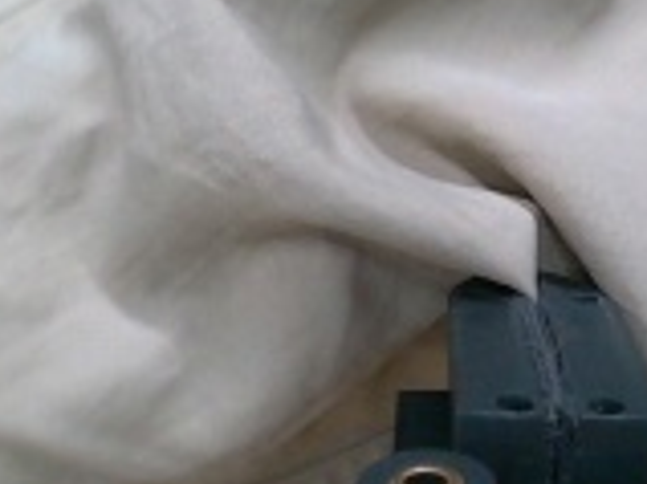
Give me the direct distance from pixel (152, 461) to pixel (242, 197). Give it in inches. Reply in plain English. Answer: ~1.6 in
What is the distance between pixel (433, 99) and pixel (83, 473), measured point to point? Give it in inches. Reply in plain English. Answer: That's roughly 3.2 in.
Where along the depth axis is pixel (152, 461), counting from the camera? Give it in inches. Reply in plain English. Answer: 5.0 in.
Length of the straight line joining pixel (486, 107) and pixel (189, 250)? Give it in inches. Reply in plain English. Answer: About 2.2 in.
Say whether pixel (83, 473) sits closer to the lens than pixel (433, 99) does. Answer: Yes.
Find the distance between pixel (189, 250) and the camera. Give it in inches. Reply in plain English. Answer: 5.3 in or so.
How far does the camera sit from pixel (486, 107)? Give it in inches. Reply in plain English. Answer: That's 5.9 in.
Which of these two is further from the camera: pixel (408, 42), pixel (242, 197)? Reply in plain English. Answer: Pixel (408, 42) lies farther out.
